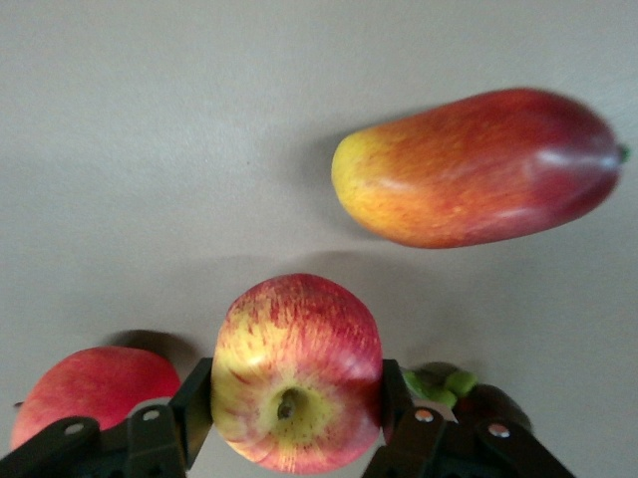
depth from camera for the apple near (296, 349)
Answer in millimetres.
130 mm

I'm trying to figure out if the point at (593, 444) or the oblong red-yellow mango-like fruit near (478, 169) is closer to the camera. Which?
the oblong red-yellow mango-like fruit near (478, 169)

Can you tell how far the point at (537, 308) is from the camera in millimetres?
219 mm

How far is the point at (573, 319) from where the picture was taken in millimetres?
220 mm

